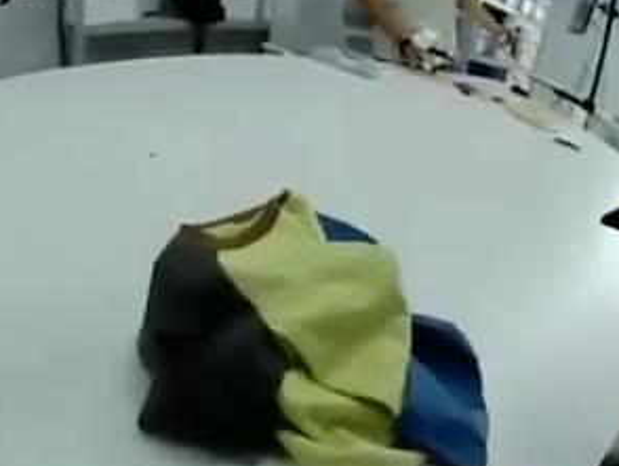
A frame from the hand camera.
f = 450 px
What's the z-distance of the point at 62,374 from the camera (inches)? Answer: 10.3 inches from the camera.
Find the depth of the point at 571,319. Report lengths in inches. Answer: Maybe 18.0 inches.
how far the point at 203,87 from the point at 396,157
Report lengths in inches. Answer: It's about 16.3 inches.
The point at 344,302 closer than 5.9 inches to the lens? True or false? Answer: False
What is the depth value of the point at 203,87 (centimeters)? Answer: About 86.0 centimeters.
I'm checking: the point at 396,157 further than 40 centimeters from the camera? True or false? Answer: True
